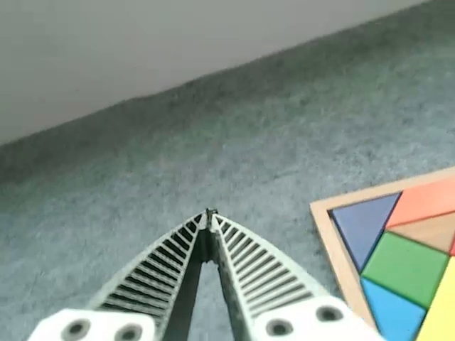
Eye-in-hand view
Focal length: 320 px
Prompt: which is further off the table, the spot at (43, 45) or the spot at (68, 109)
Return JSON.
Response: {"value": "spot at (43, 45)"}

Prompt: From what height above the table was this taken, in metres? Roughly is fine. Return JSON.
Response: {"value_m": 0.19}

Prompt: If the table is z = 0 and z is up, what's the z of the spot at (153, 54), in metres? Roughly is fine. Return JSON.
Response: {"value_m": 0.05}

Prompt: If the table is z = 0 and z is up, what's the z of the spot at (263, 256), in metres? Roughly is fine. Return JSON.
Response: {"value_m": 0.11}

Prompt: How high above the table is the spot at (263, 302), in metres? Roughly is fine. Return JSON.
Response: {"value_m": 0.11}

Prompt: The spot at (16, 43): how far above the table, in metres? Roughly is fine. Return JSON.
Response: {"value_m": 0.12}

